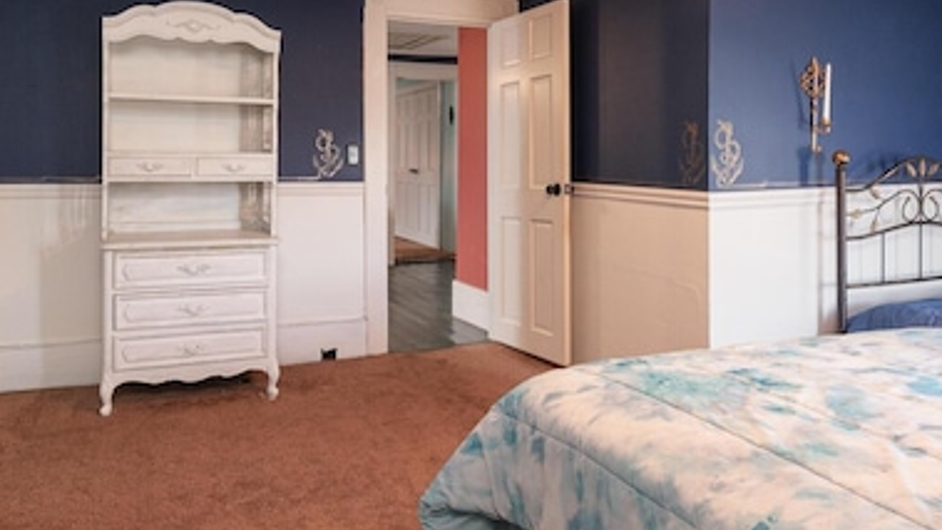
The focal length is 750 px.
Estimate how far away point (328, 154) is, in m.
4.273
